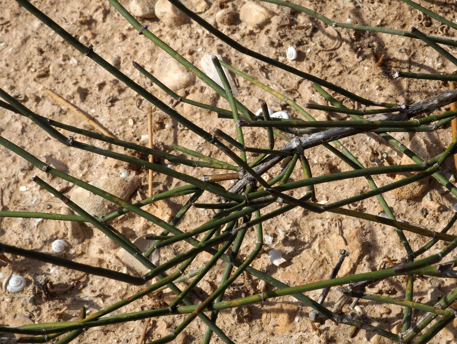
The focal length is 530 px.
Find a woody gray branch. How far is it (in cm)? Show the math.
Pixel: (326, 290)
Endpoints: (313, 321), (345, 249)
Apparent span = sqrt((345 - 313)**2 + (321 - 249)**2) = 79 px
Actual span ~ 2.4 cm
Distance = focal length * actual span / apparent span = 530 * 2.4 / 79 = 16.1 cm
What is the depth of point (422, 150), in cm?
19.2
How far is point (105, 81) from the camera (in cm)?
23.0
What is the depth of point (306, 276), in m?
0.188
